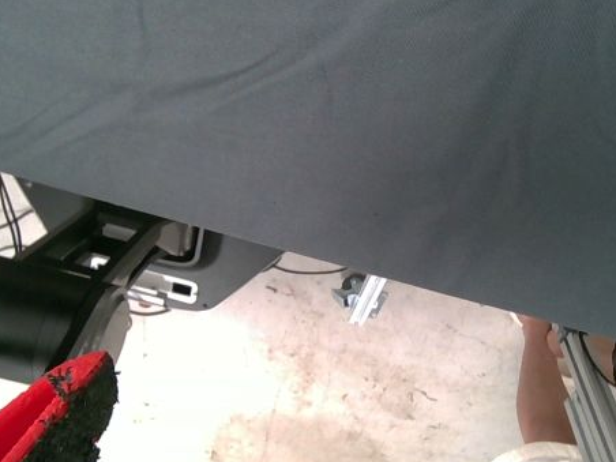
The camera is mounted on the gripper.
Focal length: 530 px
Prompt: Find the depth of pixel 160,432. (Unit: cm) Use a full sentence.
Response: Judging by eye, pixel 160,432 is 188.6 centimeters from the camera.

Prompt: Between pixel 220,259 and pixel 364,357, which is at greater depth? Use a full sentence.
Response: Between pixel 364,357 and pixel 220,259, the one that lies farther from the camera is pixel 364,357.

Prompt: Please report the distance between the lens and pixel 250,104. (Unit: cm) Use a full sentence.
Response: From the lens, pixel 250,104 is about 22.9 centimeters away.

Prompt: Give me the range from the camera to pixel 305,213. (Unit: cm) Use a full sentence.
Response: The estimated depth of pixel 305,213 from the camera is 25.8 centimeters.

